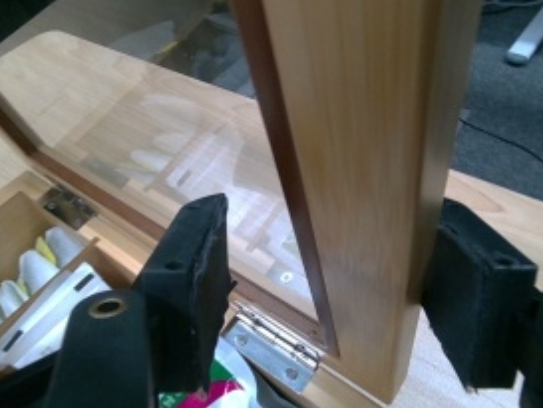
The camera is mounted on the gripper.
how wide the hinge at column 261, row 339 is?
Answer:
1.7 centimetres
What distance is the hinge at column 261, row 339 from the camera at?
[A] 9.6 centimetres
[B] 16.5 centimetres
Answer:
B
